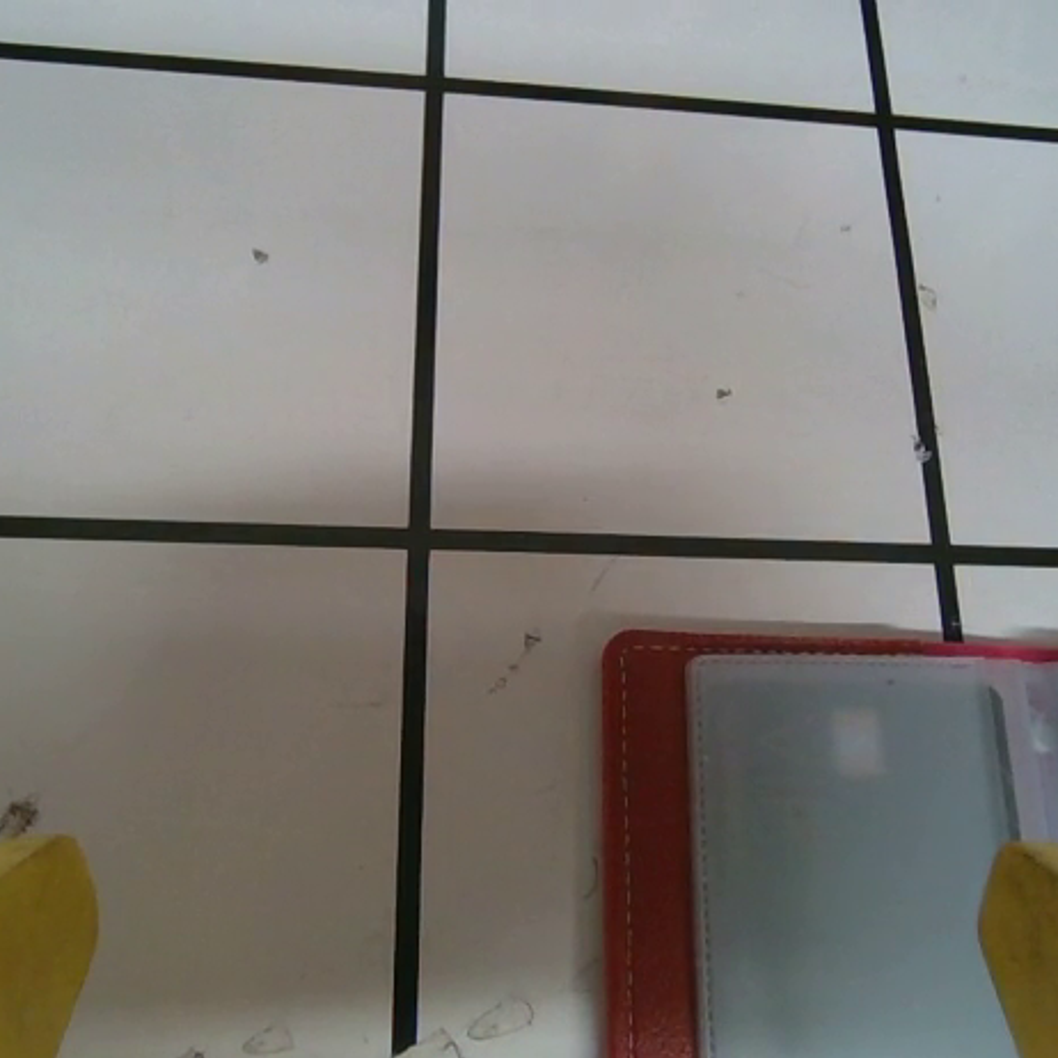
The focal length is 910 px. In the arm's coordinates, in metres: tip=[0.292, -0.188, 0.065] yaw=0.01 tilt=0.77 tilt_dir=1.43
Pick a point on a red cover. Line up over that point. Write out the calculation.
Red cover: pixel (644, 669)
Spot straight below the gripper: (486, 864)
Gap right in the picture ≈ 0.027 m
Gap up in the picture ≈ 0.033 m
Picture right, in the arm's axes = (cos(yaw), sin(yaw)) = (cos(0.01), sin(0.01)) = (1.000, 0.010)
Picture up, in the arm's axes = (-sin(yaw), cos(yaw)) = (-0.010, 1.000)
Move = gap right × picture right + gap up × picture up = 0.027 × (1.000, 0.010) + 0.033 × (-0.010, 1.000) = (0.027, 0.033) m
Target = tip + move = (0.292, -0.188) + (0.027, 0.033) = (0.319, -0.155) m
Distance to move = √(0.027² + 0.033²) = 0.043 m
Lined up before the move (within 0.02 m)? 0.043 ≥ 0.02, so no
